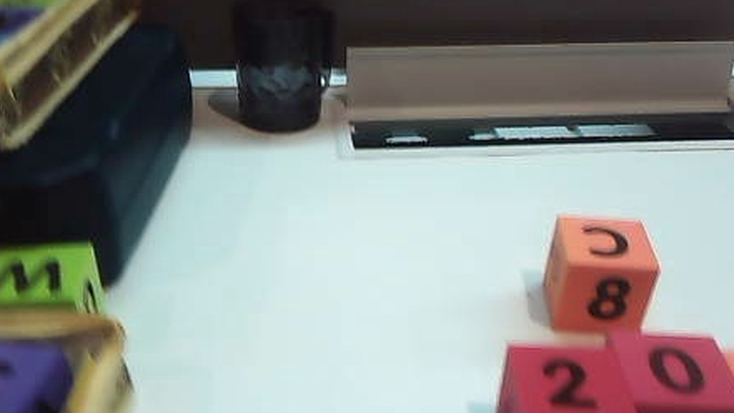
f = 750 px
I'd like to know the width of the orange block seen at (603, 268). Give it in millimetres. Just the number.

64

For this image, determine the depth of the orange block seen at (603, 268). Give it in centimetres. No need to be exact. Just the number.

42

